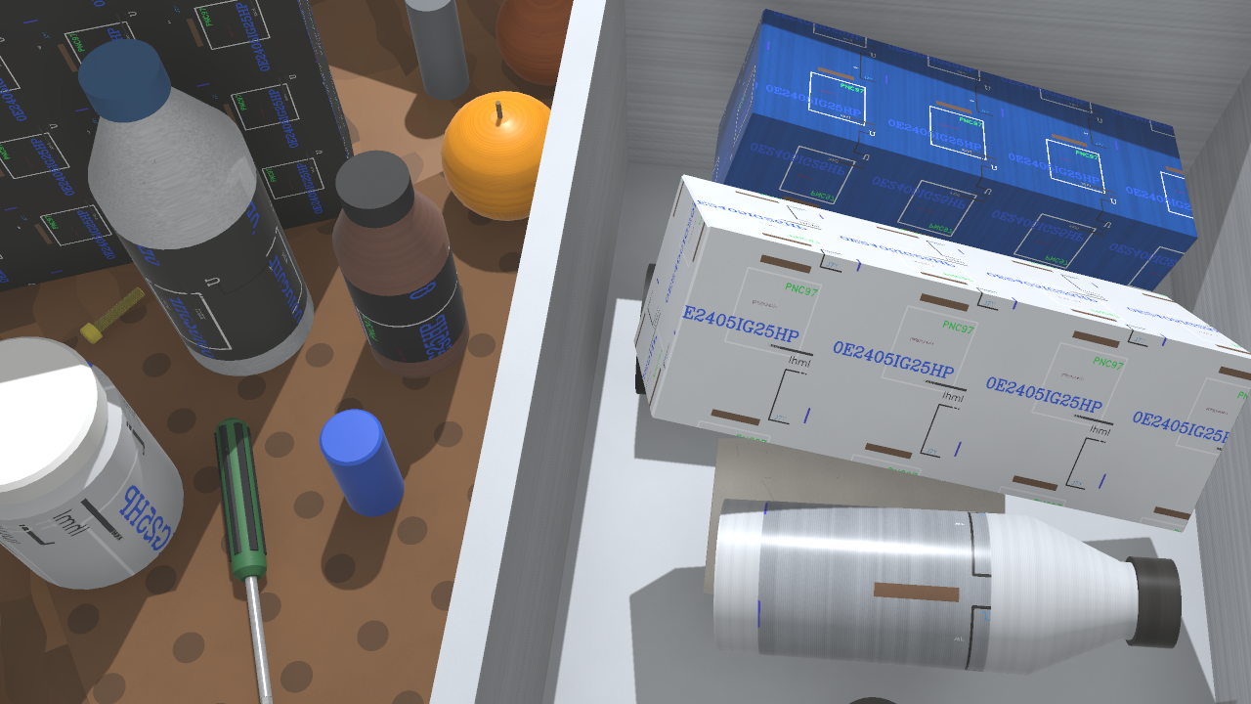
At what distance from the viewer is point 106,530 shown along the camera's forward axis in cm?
51.3

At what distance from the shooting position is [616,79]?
0.56 m

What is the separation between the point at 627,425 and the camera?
58.6 centimetres

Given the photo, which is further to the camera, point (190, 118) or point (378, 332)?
point (378, 332)

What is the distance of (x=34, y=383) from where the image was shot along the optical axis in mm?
486

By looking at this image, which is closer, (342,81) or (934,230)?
(934,230)

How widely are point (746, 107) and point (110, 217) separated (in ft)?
0.86

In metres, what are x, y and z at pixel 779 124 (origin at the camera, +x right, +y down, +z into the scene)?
(0.061, -0.091, 0.502)

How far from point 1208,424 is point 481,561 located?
0.26 m

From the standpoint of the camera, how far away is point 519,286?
1.397 feet

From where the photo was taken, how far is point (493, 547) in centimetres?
37.9

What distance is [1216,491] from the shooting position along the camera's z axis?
53.9cm

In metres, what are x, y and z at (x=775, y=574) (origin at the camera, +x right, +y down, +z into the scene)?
(0.050, 0.075, 0.424)

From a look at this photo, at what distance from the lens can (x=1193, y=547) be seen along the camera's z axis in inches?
21.71

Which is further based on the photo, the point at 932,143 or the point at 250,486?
the point at 250,486

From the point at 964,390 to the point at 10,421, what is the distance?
352 mm

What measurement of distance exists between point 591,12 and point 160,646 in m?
0.32
